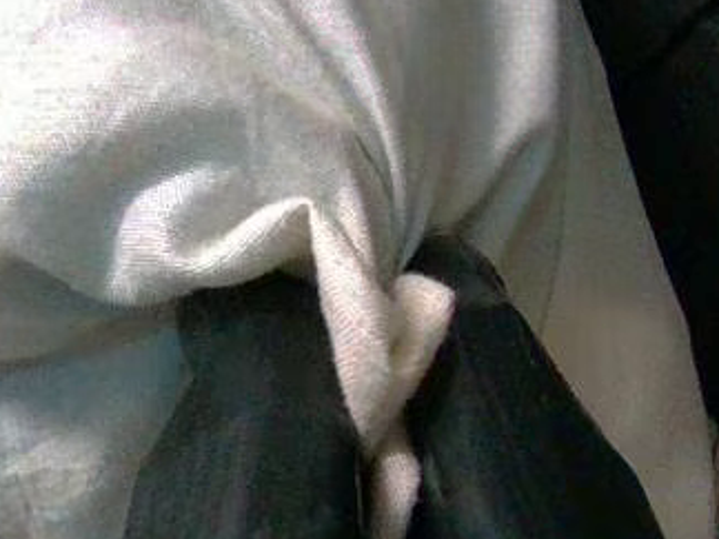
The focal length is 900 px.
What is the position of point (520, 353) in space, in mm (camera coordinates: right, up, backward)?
(12, -6, -72)

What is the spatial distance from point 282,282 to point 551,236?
0.215 ft

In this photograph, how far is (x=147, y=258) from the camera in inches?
2.97

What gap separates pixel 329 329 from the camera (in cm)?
7.1

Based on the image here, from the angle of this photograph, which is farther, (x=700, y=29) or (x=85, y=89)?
(x=700, y=29)

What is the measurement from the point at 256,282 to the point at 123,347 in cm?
2.0

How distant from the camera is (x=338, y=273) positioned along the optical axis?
0.071 meters

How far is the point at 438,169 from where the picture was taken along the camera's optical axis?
0.100 m

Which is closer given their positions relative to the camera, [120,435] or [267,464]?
[267,464]

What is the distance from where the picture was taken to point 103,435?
93 mm

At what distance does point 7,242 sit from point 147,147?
1.5cm

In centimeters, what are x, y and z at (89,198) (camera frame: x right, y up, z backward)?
(-2.3, 0.6, -7.5)

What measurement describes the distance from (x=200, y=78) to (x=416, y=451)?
3.6 cm

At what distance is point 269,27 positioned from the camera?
8.5 cm

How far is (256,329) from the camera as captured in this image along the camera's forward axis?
0.072 meters

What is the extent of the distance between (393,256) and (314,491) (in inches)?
1.06

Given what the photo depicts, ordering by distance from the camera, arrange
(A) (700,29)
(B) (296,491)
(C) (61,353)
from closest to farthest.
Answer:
1. (B) (296,491)
2. (C) (61,353)
3. (A) (700,29)

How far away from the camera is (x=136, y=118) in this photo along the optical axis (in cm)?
7.4

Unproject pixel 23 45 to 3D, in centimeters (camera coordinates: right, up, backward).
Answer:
(-2.9, 2.0, -7.6)

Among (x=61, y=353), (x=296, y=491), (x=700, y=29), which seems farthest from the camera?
(x=700, y=29)

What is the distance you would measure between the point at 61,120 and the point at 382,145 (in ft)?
0.097

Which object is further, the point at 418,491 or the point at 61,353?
the point at 61,353

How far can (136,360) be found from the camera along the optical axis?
3.51 inches
